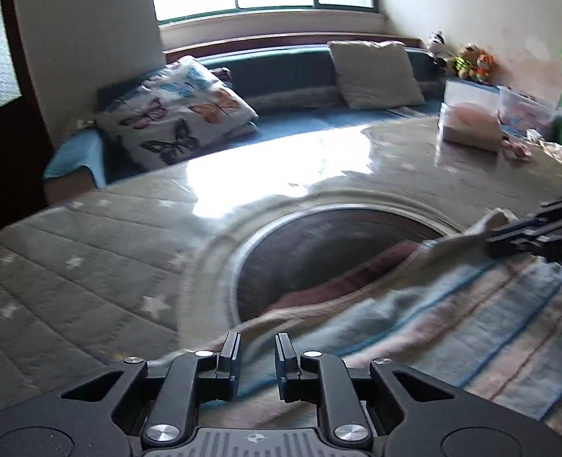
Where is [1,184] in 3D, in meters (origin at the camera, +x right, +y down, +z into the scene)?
(-1.787, -0.345, 1.491)

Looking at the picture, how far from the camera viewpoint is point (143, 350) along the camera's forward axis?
0.219 m

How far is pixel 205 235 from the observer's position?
13.17 inches

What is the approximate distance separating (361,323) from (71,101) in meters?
1.881

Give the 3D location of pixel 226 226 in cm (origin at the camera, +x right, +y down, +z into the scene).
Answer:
(-5.9, -0.2, 34.5)

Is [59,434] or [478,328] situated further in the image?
[478,328]

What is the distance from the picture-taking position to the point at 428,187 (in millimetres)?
391

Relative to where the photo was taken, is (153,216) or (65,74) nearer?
(153,216)

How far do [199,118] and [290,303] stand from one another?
50.43 inches

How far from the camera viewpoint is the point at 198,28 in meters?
1.995

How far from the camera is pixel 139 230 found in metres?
0.350

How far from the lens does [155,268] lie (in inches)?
11.61

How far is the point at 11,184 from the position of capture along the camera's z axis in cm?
152.3

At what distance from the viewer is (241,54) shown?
66.68 inches

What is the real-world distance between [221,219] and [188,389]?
0.940 feet

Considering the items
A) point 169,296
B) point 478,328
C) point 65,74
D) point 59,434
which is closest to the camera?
point 59,434

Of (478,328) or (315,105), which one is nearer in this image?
(478,328)

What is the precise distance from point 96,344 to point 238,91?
170.8 centimetres

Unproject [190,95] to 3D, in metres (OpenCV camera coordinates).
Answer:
(-0.403, -0.621, 1.363)

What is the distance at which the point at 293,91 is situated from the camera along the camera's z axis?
1.806 m

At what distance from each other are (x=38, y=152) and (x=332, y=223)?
1.979 meters

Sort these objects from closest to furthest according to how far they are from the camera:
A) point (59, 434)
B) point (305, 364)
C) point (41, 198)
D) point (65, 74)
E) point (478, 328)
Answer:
point (59, 434) < point (305, 364) < point (478, 328) < point (65, 74) < point (41, 198)

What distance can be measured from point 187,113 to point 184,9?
4.605 ft
